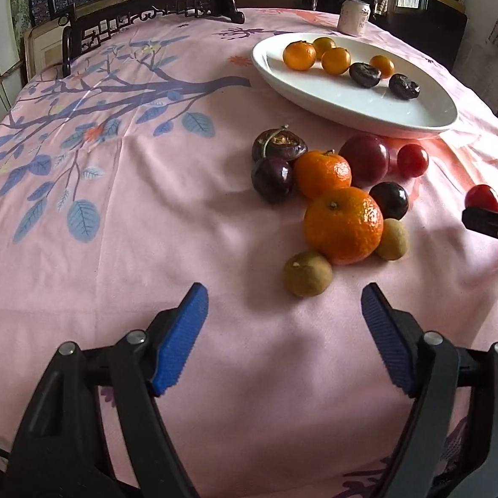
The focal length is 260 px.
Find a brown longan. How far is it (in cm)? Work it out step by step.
Location: (308, 273)
Endpoints: (289, 292), (324, 257)
Size in pixels = √((324 − 289)² + (292 − 257)²) = 49 px
True size ≈ 2.5 cm
Depth = focal length × true size ÷ size in pixels = 260 × 2.5 ÷ 49 = 13.3 cm
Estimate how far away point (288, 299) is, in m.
0.135
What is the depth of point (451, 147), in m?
0.245
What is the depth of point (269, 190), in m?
0.155
